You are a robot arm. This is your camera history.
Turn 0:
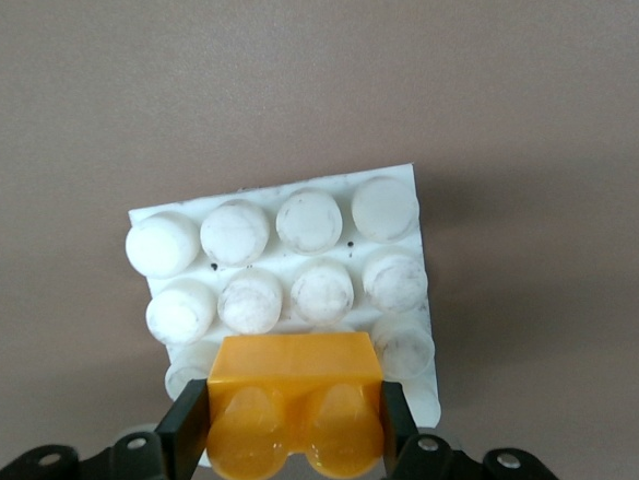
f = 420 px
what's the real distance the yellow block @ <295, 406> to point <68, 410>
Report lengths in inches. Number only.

5.7

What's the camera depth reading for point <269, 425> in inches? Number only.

5.3

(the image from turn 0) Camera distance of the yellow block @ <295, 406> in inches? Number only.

5.8

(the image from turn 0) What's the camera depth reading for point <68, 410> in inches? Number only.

8.6

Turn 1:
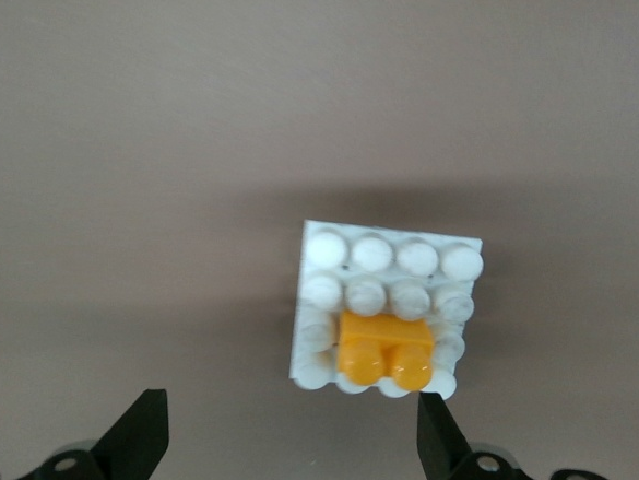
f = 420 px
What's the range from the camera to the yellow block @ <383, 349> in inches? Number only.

11.3

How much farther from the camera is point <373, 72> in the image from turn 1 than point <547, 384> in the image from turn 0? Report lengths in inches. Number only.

2.5

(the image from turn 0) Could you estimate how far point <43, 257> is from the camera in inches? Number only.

7.8

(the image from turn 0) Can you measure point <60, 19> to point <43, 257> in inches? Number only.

4.1

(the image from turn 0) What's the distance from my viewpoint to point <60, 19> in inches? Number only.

6.8

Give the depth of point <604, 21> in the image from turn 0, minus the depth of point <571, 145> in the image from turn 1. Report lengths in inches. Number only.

-4.6

